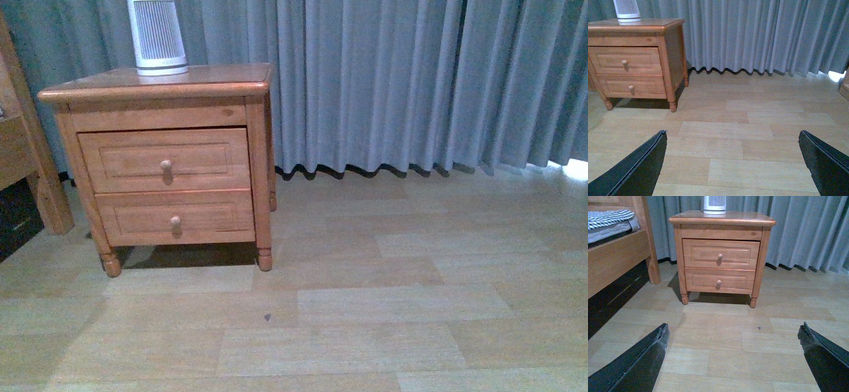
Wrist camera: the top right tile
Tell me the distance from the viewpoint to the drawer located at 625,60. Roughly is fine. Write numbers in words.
Eighty-five centimetres.

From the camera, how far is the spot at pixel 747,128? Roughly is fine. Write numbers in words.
Ninety centimetres.

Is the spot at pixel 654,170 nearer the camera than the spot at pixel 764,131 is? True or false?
True.

